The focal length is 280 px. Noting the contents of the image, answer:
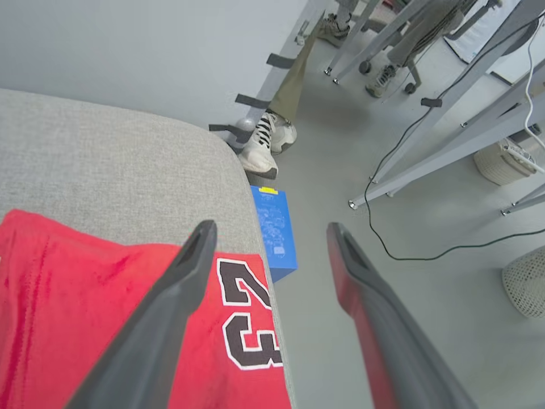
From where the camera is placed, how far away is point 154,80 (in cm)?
45.6

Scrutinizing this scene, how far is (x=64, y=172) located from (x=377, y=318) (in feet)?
0.894

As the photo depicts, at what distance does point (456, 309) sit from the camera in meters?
1.091

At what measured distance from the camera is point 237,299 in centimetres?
24.4

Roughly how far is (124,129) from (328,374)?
751mm

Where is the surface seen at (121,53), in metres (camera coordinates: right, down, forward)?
(-0.228, -0.229, 0.404)

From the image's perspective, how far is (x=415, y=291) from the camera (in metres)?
1.061

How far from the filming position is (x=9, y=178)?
0.208 m

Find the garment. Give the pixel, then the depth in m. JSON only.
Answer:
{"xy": [86, 307], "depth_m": 0.166}

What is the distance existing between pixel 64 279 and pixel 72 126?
0.579ft

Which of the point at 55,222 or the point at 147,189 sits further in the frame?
the point at 147,189

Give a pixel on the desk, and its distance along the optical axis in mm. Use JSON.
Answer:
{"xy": [39, 147], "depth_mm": 235}

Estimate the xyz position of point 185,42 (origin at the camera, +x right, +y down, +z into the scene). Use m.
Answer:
(-0.132, -0.246, 0.411)

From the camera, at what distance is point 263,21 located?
1.334ft

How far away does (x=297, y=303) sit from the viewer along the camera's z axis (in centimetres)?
77.3

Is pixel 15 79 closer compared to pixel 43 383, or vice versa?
pixel 43 383

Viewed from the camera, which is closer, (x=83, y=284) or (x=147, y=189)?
(x=83, y=284)

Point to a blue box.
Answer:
(273, 233)

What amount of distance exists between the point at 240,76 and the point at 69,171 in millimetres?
339

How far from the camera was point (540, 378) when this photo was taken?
108.3 cm
